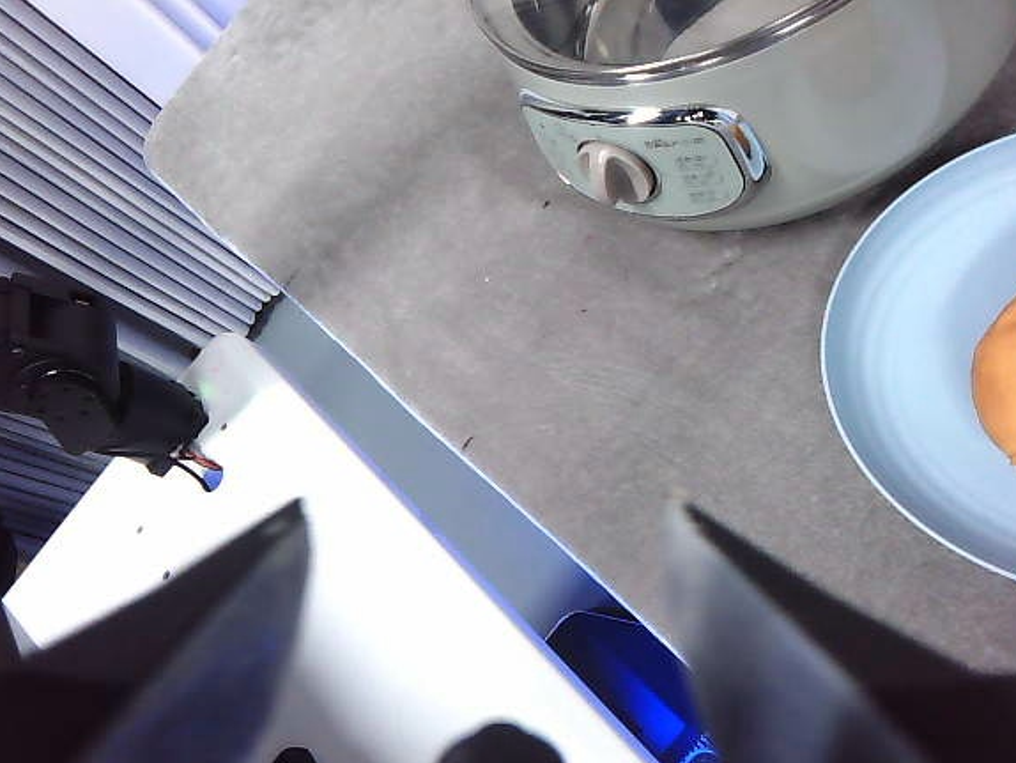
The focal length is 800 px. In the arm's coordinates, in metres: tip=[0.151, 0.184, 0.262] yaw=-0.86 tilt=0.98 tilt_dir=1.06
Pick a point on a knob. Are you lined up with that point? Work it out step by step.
Knob: at (618, 176)
Spot straight below the gripper: (763, 708)
Gap right in the image ≈ -0.013 m
Gap up in the image ≈ 0.216 m
Image right, in the arm's axes = (cos(yaw), sin(yaw)) = (cos(-0.86), sin(-0.86)) = (0.652, -0.758)
Image up, in the arm's axes = (-sin(yaw), cos(yaw)) = (0.758, 0.652)
Move = gap right × image right + gap up × image up = -0.013 × (0.652, -0.758) + 0.216 × (0.758, 0.652) = (0.155, 0.151) m
New position = tip + move = (0.151, 0.184) + (0.155, 0.151) = (0.306, 0.335) m
Distance to move = √(0.155² + 0.151²) = 0.216 m
Lined up (within 0.02 m)? 0.216 ≥ 0.02, so no
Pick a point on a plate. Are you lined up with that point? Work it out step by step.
Plate: at (947, 255)
Spot straight below the gripper: (763, 708)
Gap right in the image ≈ 0.113 m
Gap up in the image ≈ 0.180 m
Image right, in the arm's axes = (cos(yaw), sin(yaw)) = (cos(-0.86), sin(-0.86)) = (0.652, -0.758)
Image up, in the arm's axes = (-sin(yaw), cos(yaw)) = (0.758, 0.652)
Move = gap right × image right + gap up × image up = 0.113 × (0.652, -0.758) + 0.180 × (0.758, 0.652) = (0.210, 0.032) m
New position = tip + move = (0.151, 0.184) + (0.210, 0.032) = (0.361, 0.216) m
Distance to move = √(0.210² + 0.032²) = 0.212 m
Lined up (within 0.02 m)? 0.212 ≥ 0.02, so no
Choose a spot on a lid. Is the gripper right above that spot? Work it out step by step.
Lid: at (577, 11)
Spot straight below the gripper: (763, 708)
Gap right in the image ≈ -0.030 m
Gap up in the image ≈ 0.354 m
Image right, in the arm's axes = (cos(yaw), sin(yaw)) = (cos(-0.86), sin(-0.86)) = (0.652, -0.758)
Image up, in the arm's axes = (-sin(yaw), cos(yaw)) = (0.758, 0.652)
Move = gap right × image right + gap up × image up = -0.030 × (0.652, -0.758) + 0.354 × (0.758, 0.652) = (0.249, 0.254) m
New position = tip + move = (0.151, 0.184) + (0.249, 0.254) = (0.400, 0.438) m
Distance to move = √(0.249² + 0.254²) = 0.356 m
Lined up (within 0.02 m)? 0.356 ≥ 0.02, so no
